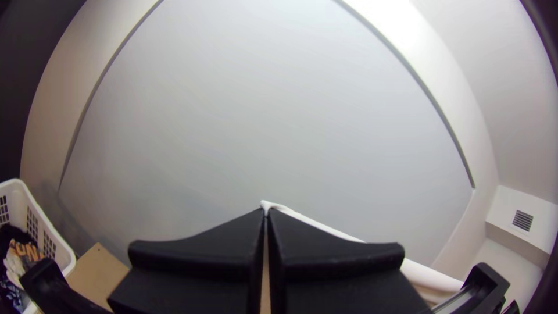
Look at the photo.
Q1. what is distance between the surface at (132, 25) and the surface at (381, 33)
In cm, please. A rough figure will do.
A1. 100 cm

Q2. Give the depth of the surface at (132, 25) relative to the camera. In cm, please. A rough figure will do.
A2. 54 cm

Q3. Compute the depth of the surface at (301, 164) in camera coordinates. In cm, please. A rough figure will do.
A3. 61 cm

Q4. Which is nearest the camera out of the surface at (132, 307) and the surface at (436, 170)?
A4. the surface at (132, 307)

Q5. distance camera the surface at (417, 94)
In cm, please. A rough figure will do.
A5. 61 cm

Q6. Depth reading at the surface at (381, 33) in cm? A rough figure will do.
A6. 58 cm

